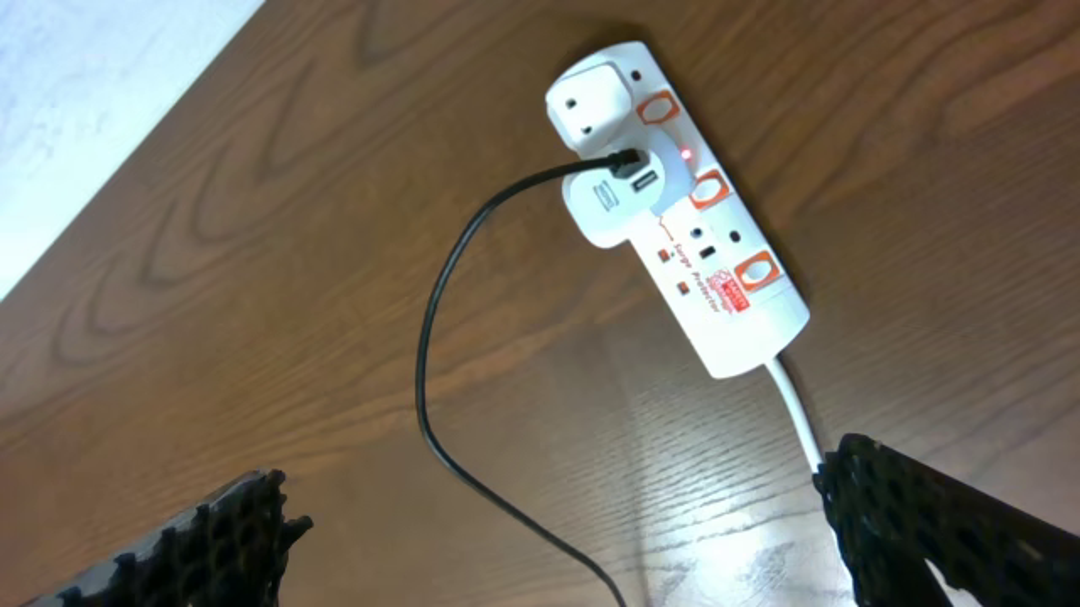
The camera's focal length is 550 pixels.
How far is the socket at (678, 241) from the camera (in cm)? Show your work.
Physical span ≈ 20.8 cm
Endpoints: (569, 67), (756, 366)
Apparent span = √((756 − 569)² + (366 − 67)²) = 353 px
Distance = focal length × physical span ÷ apparent span = 550 × 20.8 ÷ 353 = 32.4 cm
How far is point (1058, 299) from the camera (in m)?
0.279
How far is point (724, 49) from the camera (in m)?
0.318
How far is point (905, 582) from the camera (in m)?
0.079
